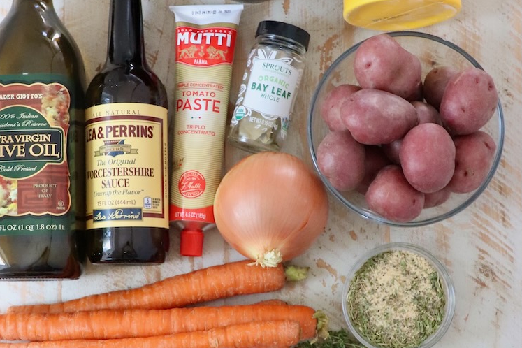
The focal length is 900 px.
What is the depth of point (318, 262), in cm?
78.3
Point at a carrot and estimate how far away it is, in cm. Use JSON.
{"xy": [145, 345], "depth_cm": 75.3}
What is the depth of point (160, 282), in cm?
77.9
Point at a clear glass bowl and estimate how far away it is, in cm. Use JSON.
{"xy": [429, 61], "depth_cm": 76.2}
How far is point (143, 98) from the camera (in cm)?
71.9
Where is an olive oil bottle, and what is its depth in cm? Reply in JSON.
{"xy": [31, 136], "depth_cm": 71.0}
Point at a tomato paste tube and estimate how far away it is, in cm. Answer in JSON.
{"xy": [200, 114], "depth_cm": 75.0}
